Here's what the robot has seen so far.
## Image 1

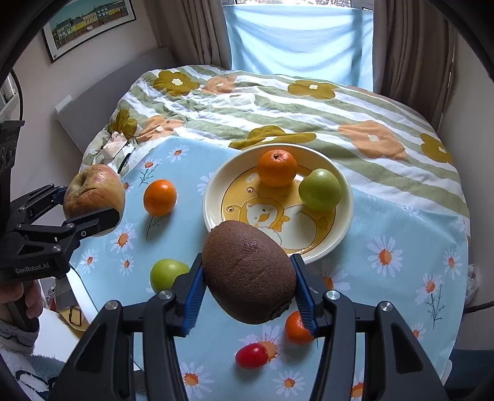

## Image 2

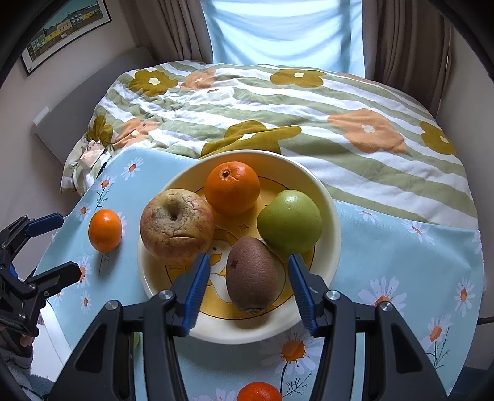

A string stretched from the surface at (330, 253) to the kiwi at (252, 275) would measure 68 mm.
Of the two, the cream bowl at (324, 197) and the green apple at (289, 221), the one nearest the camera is the green apple.
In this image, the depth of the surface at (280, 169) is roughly 207 mm.
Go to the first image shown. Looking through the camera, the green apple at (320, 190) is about 218 mm away.
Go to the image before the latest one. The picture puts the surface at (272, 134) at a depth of 648 mm.
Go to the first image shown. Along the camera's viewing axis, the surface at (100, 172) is 130 mm out.
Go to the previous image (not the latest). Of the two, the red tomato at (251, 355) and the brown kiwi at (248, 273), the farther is the red tomato.
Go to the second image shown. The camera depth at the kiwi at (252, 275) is 130 mm.
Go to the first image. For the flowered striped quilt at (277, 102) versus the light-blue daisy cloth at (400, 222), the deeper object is the flowered striped quilt.
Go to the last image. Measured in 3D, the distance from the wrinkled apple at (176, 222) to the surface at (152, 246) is 29 mm.
